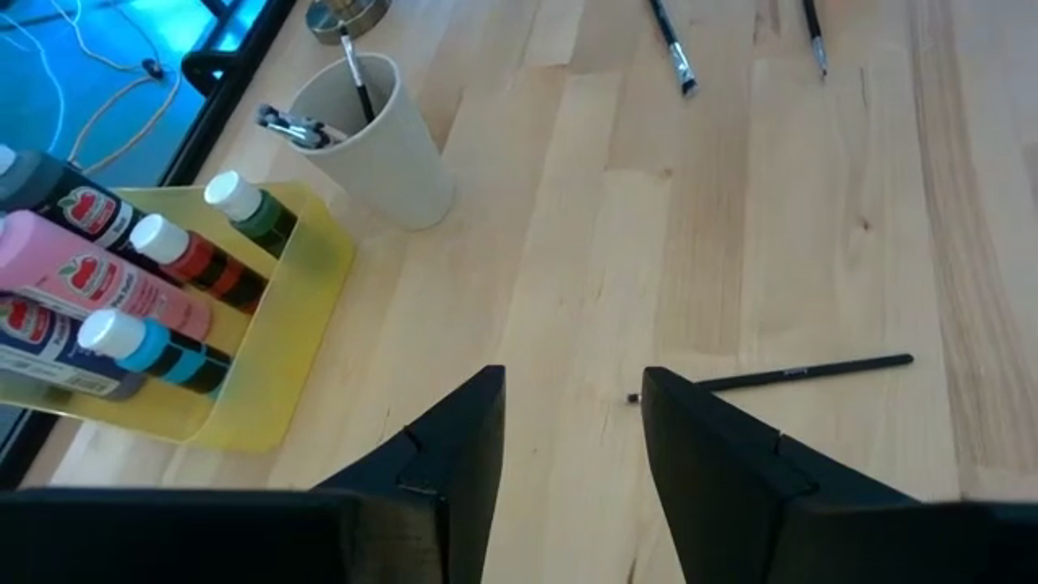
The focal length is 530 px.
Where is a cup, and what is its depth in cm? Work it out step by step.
Location: (383, 163)
Edges: (325, 69), (402, 227)
Apparent span = √((402 - 325)² + (227 - 69)²) = 176 px
Physical span ≈ 11.5 cm
Depth = focal length · physical span / apparent span = 530 · 11.5 / 176 = 34.6 cm
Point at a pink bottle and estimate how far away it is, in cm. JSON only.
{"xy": [59, 270], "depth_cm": 32.4}
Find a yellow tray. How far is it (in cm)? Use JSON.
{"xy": [235, 420], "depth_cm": 31.4}
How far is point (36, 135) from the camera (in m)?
2.72
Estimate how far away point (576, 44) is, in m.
0.44
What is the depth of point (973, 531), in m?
0.04
